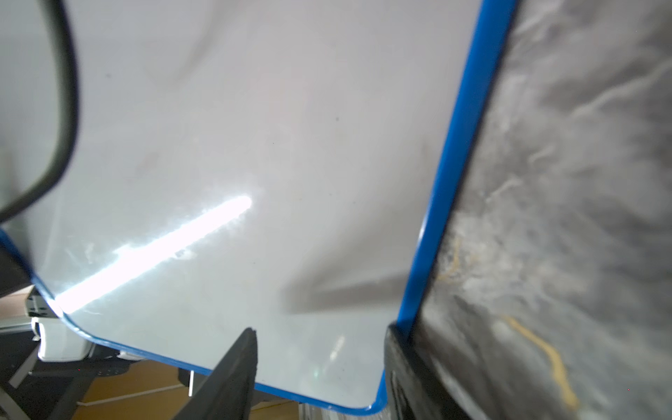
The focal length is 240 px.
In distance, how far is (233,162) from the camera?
7.7 cm

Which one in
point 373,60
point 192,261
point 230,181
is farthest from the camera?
point 192,261

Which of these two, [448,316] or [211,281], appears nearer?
[448,316]

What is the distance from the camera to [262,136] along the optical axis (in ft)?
0.23

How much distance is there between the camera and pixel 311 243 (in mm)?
86

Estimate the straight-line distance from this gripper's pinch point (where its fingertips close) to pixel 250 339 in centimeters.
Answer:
3.0

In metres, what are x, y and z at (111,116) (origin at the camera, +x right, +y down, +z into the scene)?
(-0.070, -0.028, 0.078)

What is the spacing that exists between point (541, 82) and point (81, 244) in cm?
17.1

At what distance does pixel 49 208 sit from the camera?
0.332 feet

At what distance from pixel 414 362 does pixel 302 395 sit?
0.09 m

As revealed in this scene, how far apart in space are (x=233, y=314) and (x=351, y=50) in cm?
11.5

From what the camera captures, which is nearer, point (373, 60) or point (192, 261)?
point (373, 60)

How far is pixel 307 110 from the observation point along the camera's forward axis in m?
0.07

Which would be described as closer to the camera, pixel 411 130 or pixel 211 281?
pixel 411 130

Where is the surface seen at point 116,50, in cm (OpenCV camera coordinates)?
(-5.9, -4.2, 6.8)

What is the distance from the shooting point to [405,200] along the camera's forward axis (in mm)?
72

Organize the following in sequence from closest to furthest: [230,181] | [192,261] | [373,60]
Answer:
[373,60] < [230,181] < [192,261]

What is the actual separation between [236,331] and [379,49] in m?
0.13

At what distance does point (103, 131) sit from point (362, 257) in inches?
3.91

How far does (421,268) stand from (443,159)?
3.7 centimetres

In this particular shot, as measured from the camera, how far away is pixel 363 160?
0.07 m

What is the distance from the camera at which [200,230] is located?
0.303 feet

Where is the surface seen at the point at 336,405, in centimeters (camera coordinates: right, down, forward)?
(0.8, 9.9, 12.6)

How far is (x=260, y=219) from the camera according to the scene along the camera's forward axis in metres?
0.09

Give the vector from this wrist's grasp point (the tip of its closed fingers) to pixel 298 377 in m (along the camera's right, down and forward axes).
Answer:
(-0.013, 0.034, 0.031)

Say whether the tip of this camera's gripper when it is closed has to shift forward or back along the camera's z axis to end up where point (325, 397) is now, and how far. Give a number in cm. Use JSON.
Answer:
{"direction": "forward", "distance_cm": 3.1}

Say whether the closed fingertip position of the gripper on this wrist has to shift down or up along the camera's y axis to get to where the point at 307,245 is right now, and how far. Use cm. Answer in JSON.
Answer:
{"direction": "up", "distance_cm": 3.7}
